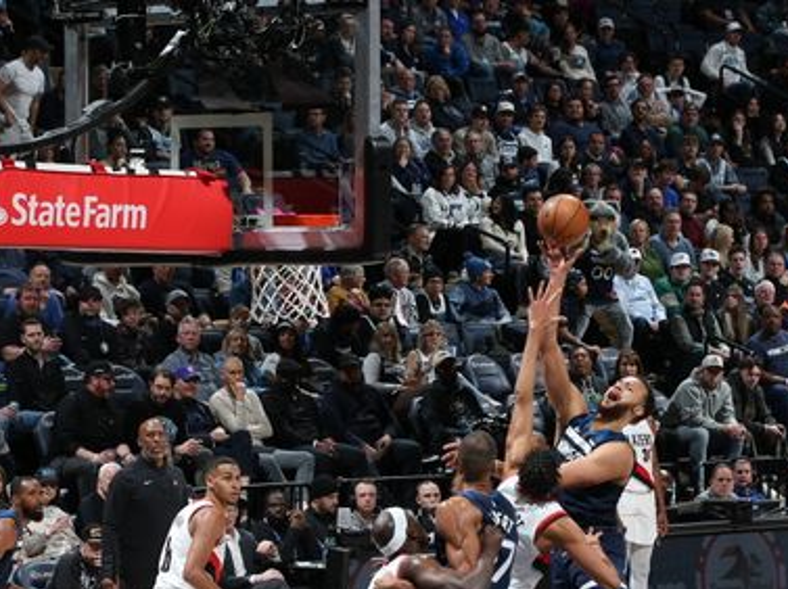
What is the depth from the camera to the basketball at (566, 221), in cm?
1250.0
